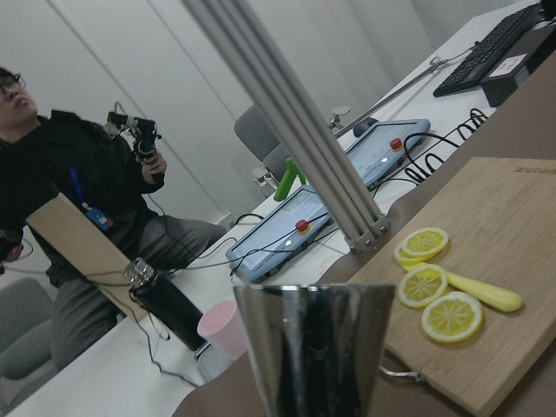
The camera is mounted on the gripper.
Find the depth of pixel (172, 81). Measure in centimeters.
229.1 cm or so.
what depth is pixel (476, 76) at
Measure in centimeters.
Approximately 105.7 cm.
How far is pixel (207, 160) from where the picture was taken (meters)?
2.438 m or so.
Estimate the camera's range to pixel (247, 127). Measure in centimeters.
208.8 cm from the camera.
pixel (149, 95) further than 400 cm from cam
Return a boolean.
False
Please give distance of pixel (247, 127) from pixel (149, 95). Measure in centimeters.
It's about 61.9 cm.
